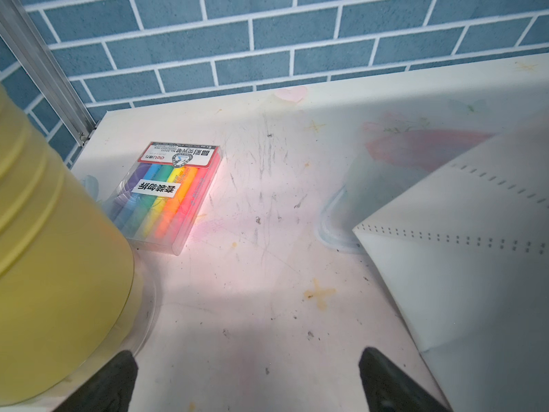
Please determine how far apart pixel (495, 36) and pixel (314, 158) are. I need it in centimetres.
35.9 centimetres.

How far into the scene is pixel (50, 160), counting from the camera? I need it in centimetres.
9.2 centimetres.

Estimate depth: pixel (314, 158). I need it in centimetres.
28.0 centimetres.

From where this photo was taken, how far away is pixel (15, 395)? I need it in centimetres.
8.8 centimetres.

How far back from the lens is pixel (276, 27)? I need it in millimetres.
348 millimetres.

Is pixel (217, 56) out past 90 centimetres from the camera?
Nope.

